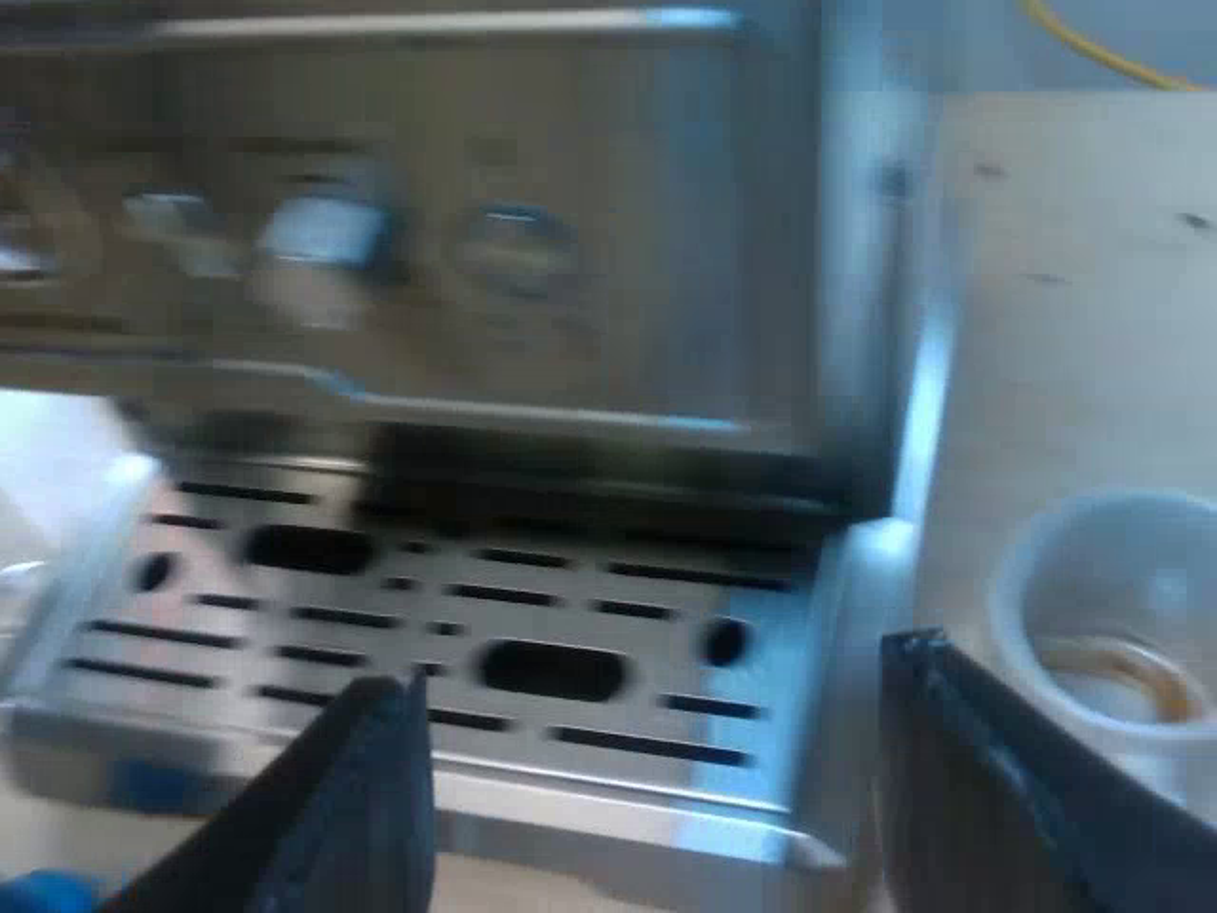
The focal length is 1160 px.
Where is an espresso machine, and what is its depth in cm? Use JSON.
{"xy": [514, 331], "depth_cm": 20.5}
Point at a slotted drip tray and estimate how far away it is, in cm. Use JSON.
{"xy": [590, 655], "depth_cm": 39.3}
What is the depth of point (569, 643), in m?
0.394
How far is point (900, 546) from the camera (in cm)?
40.0
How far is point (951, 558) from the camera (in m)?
0.453
